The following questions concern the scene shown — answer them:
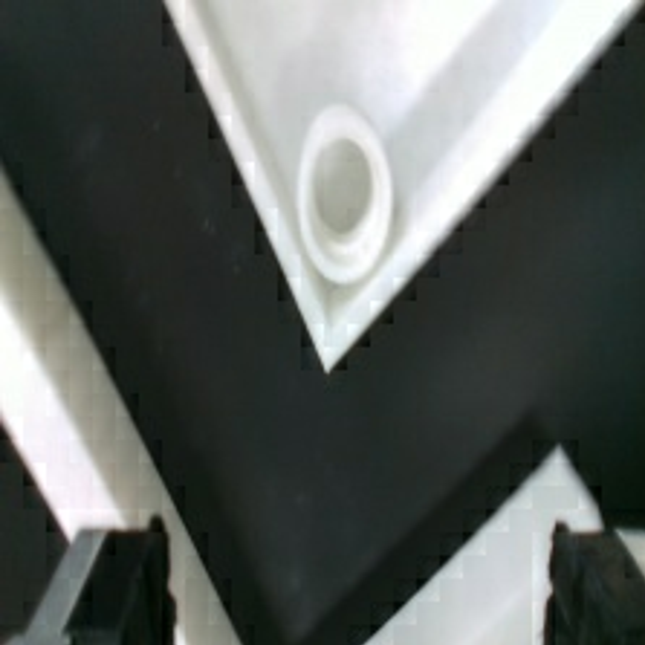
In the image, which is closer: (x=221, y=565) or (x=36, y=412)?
(x=36, y=412)

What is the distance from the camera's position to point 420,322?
19.1cm

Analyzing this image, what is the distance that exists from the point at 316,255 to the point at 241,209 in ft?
0.134

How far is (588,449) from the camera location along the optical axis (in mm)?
204

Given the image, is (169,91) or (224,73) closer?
(224,73)

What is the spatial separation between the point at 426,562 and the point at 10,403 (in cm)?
17.5

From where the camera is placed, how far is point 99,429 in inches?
7.17

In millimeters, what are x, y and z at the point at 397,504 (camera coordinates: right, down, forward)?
(34, 46, 205)

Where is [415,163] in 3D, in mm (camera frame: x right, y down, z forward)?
(36, -35, 179)

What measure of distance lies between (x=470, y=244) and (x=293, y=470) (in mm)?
92

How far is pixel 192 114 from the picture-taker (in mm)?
175

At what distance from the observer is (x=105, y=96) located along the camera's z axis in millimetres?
173

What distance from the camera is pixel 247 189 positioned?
0.592 feet

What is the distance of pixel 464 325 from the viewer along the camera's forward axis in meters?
0.192

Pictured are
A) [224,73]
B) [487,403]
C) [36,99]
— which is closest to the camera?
[224,73]

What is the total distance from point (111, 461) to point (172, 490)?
0.028m

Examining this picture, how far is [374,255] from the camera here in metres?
0.156

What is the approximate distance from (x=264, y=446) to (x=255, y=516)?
20mm

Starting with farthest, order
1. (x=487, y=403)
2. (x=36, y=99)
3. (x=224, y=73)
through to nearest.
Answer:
(x=487, y=403), (x=36, y=99), (x=224, y=73)

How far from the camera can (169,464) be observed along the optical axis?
0.199 meters

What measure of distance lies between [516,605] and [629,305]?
8.7cm

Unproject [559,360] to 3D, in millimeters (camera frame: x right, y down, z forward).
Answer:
(102, 9, 196)
